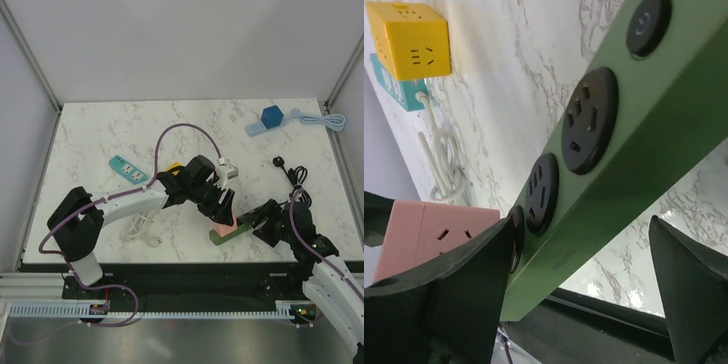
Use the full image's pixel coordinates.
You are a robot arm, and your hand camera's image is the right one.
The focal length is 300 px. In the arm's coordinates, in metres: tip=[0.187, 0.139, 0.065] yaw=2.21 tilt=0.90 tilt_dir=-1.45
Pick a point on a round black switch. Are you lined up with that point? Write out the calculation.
Round black switch: pixel (647, 26)
Where the gripper would land, going straight down: (581, 224)
Offset right in the image ≈ 0.038 m
Offset up in the image ≈ 0.088 m
Image right, in the arm's axes = (cos(yaw), sin(yaw)) = (cos(2.21), sin(2.21)) = (-0.597, 0.803)
Image up, in the arm's axes = (-sin(yaw), cos(yaw)) = (-0.803, -0.597)
Move = offset right · image right + offset up · image up = 0.038 · (-0.597, 0.803) + 0.088 · (-0.803, -0.597) = (-0.093, -0.022) m
Target = tip + move = (0.187, 0.139) + (-0.093, -0.022) = (0.094, 0.117) m
Distance to move = √((-0.093)² + (-0.022)²) = 0.096 m
Lined up (within 0.02 m)? 0.096 ≥ 0.02, so no
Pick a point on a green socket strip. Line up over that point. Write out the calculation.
Green socket strip: pixel (685, 114)
Where the gripper would land, going straight down: (581, 224)
Offset right in the image ≈ 0.053 m
Offset up in the image ≈ 0.066 m
Image right, in the arm's axes = (cos(yaw), sin(yaw)) = (cos(2.21), sin(2.21)) = (-0.597, 0.803)
Image up, in the arm's axes = (-sin(yaw), cos(yaw)) = (-0.803, -0.597)
Move = offset right · image right + offset up · image up = 0.053 · (-0.597, 0.803) + 0.066 · (-0.803, -0.597) = (-0.085, 0.003) m
Target = tip + move = (0.187, 0.139) + (-0.085, 0.003) = (0.102, 0.142) m
Distance to move = √((-0.085)² + 0.003²) = 0.085 m
Lined up before the move (within 0.02 m)? 0.085 ≥ 0.02, so no
